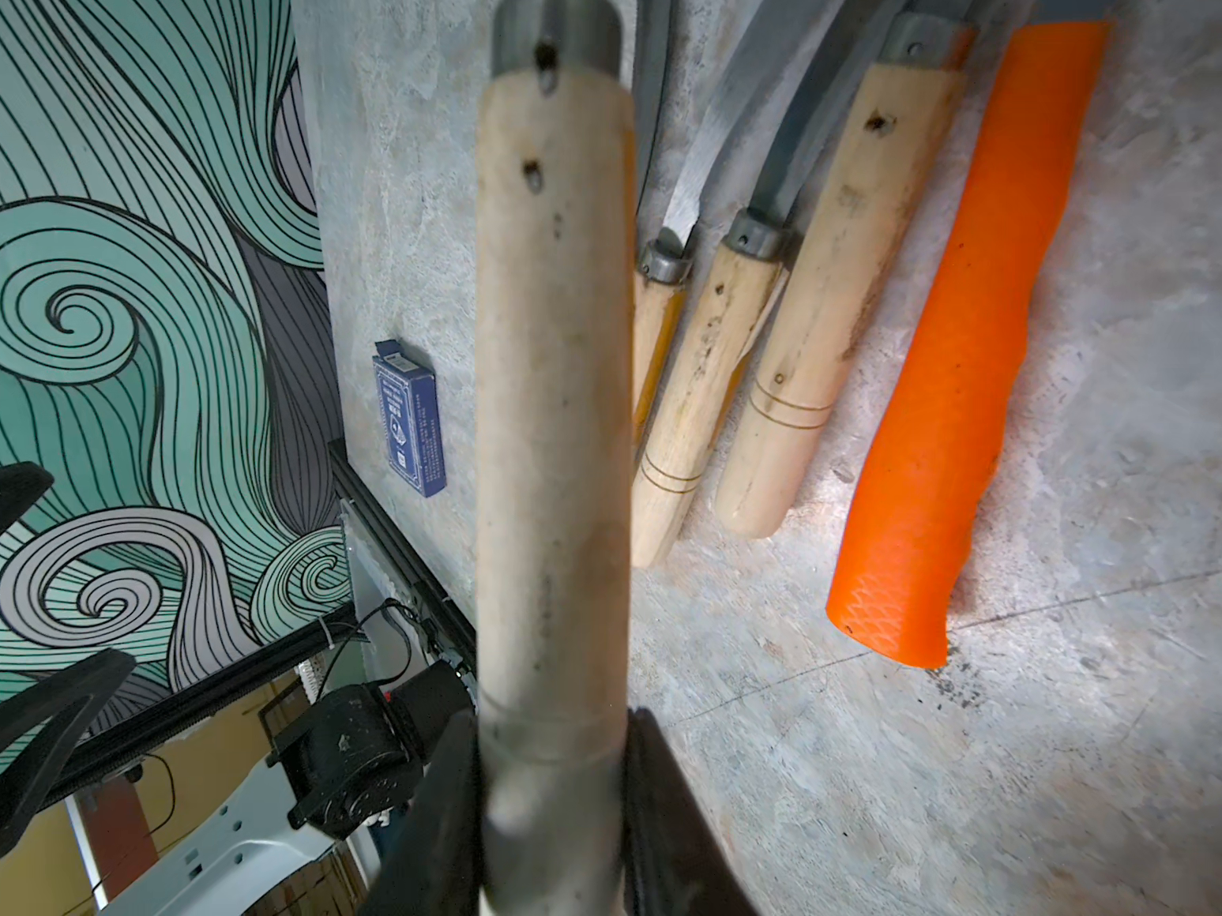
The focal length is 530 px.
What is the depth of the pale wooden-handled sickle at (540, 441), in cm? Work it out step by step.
Actual span ≈ 2.0 cm
Edges: (476, 441), (633, 442)
Apparent span = √((633 - 476)² + (442 - 441)²) = 157 px
Depth = focal length · actual span / apparent span = 530 · 2.0 / 157 = 6.8 cm
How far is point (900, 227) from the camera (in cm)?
12.8
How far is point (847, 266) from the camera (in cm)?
13.4
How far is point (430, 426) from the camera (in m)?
0.38
